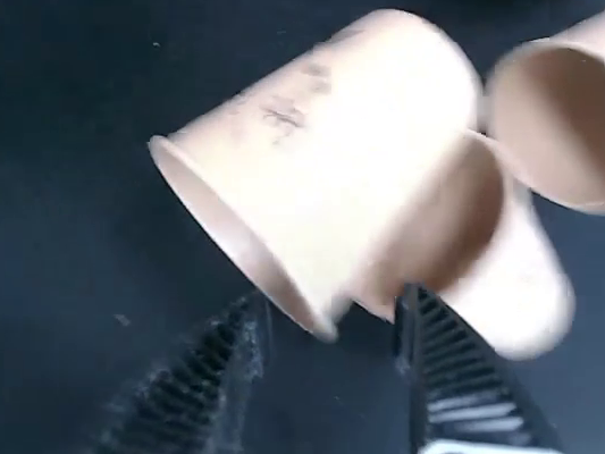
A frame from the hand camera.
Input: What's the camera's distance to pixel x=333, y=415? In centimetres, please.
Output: 24.9 centimetres
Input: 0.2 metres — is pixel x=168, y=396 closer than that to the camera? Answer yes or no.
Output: Yes
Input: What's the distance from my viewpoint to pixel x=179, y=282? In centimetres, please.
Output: 19.9 centimetres
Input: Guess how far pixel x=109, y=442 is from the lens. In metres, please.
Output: 0.086 metres
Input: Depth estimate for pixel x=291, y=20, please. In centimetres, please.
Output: 18.0 centimetres
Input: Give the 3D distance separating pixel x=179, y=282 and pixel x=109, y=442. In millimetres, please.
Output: 116 millimetres
